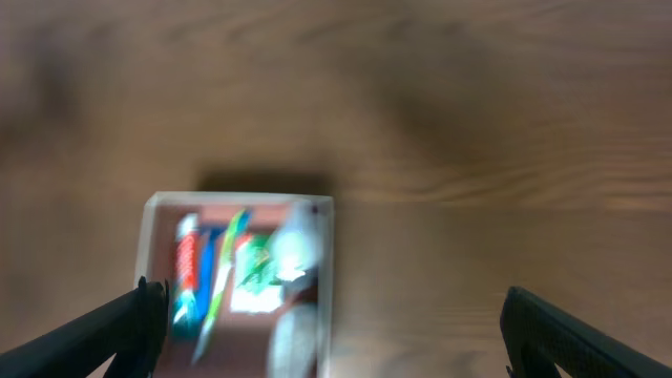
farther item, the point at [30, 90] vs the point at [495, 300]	The point at [30, 90]
